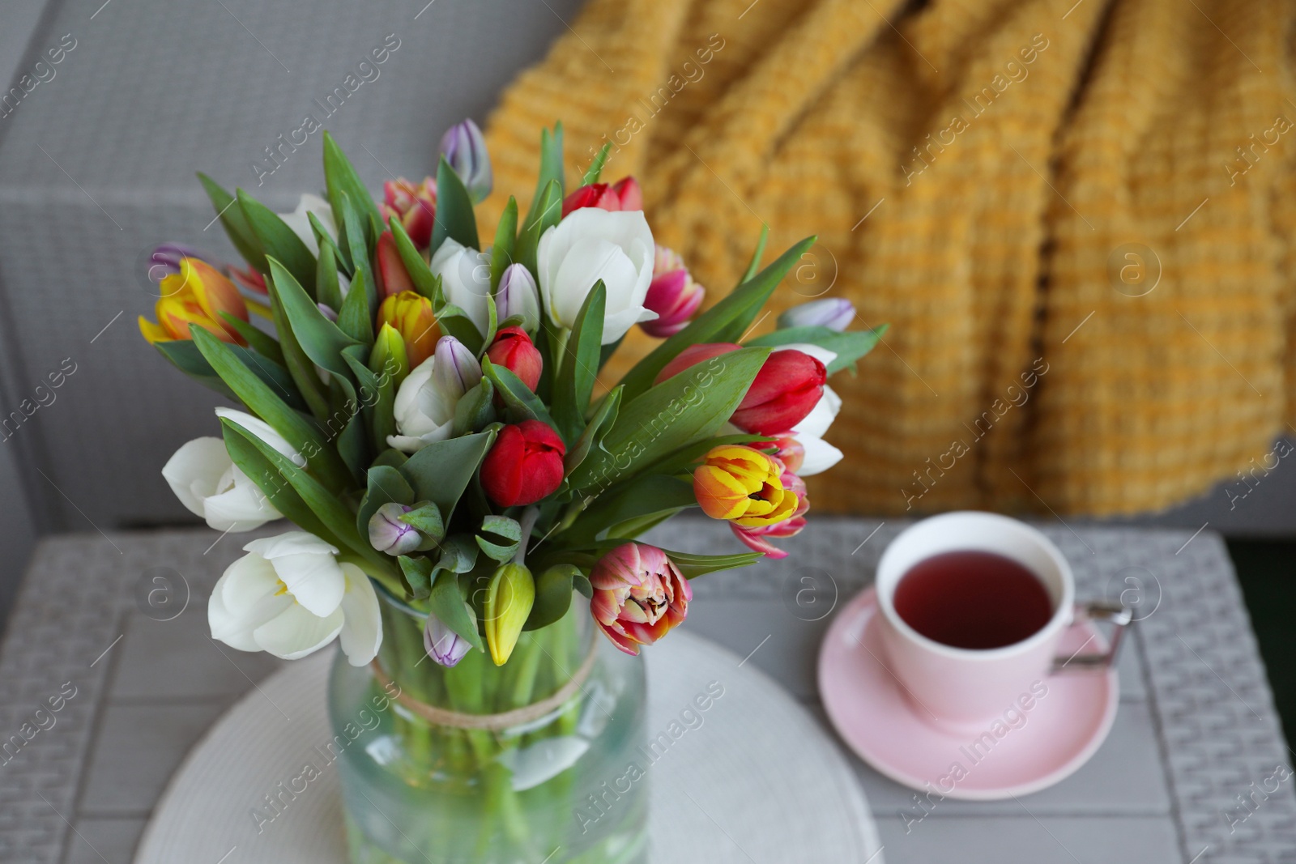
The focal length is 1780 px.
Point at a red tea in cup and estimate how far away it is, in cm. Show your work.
Location: (972, 600)
Edges: (894, 593), (1053, 606)
Span in the image = √((1053 - 894)² + (606 - 593)²) = 160 px
Real span ≈ 8.8 cm
Distance from the camera = focal length × real span / span in the image = 1780 × 8.8 / 160 = 97.9 cm
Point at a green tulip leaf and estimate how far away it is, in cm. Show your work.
Location: (717, 320)
Edges: (626, 390), (813, 242)
Span in the image = √((813 - 626)² + (390 - 242)²) = 238 px
Real span ≈ 10.6 cm
Distance from the camera = focal length × real span / span in the image = 1780 × 10.6 / 238 = 79.3 cm
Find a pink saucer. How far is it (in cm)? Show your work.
Location: (969, 751)
Edges: (820, 692), (1099, 744)
Span in the image = √((1099 - 820)² + (744 - 692)²) = 284 px
Real span ≈ 16.0 cm
Distance from the camera = focal length × real span / span in the image = 1780 × 16.0 / 284 = 100.3 cm
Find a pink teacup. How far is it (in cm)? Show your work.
Location: (982, 669)
Edges: (881, 635), (1125, 609)
Span in the image = √((1125 - 881)² + (635 - 609)²) = 245 px
Real span ≈ 13.3 cm
Distance from the camera = focal length × real span / span in the image = 1780 × 13.3 / 245 = 96.6 cm
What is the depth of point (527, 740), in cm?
83.4
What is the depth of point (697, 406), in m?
0.731
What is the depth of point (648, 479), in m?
0.771
